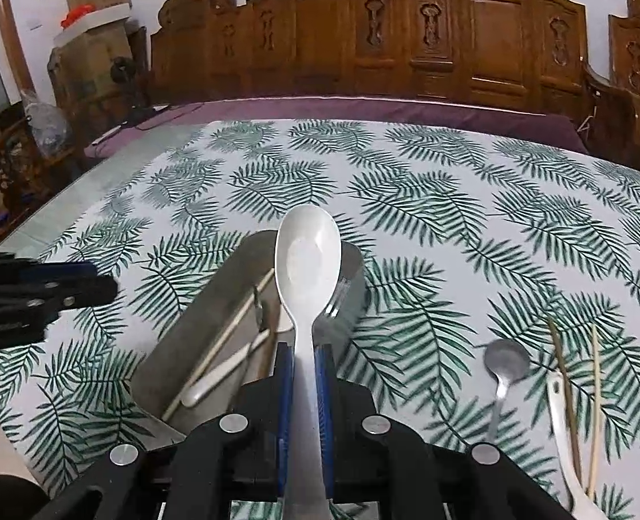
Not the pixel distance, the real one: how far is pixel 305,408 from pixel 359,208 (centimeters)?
roughly 36.9 centimeters
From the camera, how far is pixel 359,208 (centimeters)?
roughly 45.3 centimeters
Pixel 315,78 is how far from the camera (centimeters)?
roughly 132.4 centimeters
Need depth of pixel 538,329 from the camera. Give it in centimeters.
roughly 27.6 centimeters
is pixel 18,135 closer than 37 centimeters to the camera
nope
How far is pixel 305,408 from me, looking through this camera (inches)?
roughly 4.2 inches
